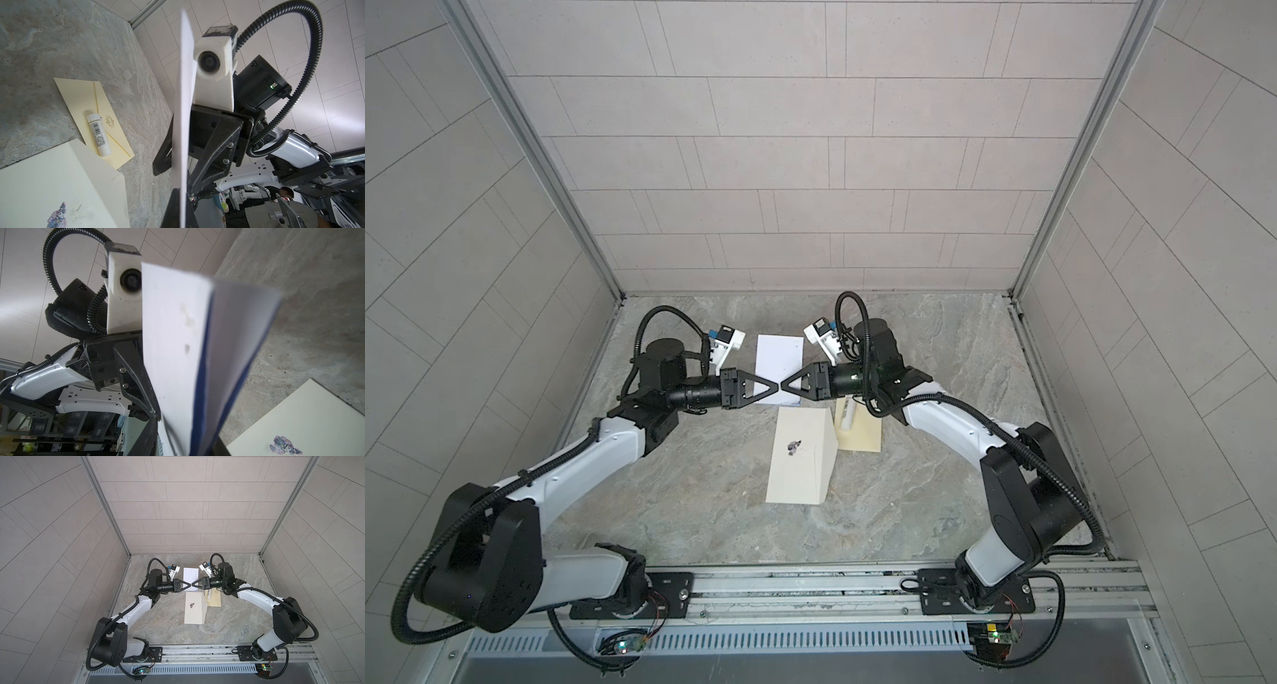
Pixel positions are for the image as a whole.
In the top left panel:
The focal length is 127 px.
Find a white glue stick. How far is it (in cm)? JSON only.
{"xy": [98, 135], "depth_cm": 28.4}
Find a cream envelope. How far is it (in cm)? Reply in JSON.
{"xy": [78, 92], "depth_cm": 29.7}
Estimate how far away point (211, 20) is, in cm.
61.9
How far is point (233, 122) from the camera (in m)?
0.14
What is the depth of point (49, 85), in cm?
25.2
